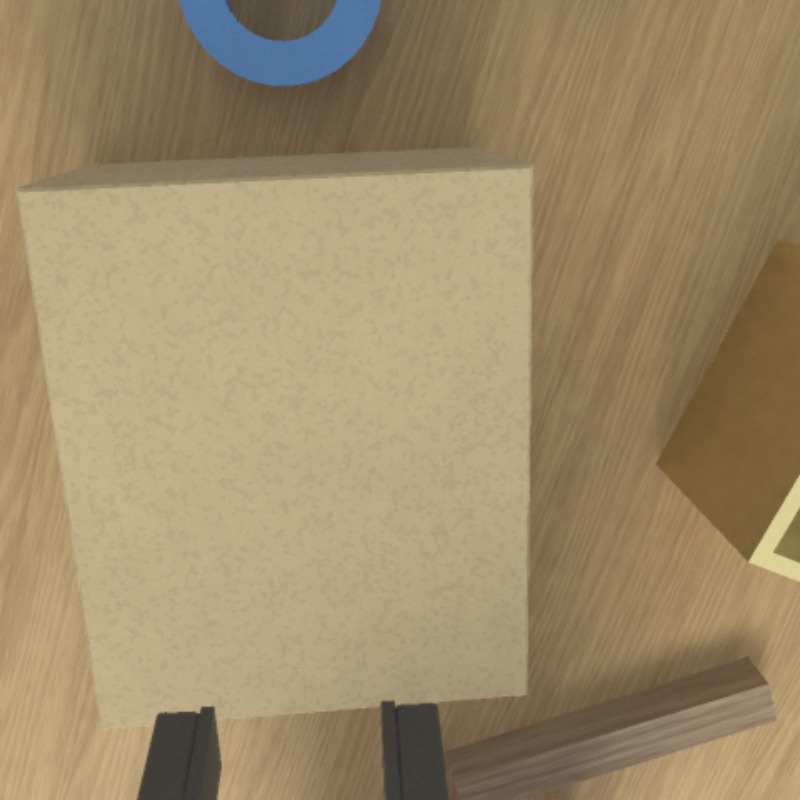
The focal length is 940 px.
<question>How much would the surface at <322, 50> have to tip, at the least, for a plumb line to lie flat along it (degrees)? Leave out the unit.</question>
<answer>90</answer>
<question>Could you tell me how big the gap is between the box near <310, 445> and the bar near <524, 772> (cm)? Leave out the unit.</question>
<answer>7</answer>
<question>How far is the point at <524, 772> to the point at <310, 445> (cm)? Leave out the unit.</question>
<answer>18</answer>
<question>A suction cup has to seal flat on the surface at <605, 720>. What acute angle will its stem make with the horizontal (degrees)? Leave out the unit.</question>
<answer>0</answer>
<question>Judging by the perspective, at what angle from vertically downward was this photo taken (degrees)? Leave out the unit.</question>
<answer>19</answer>
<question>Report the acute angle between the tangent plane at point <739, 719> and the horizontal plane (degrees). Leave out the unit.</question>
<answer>0</answer>
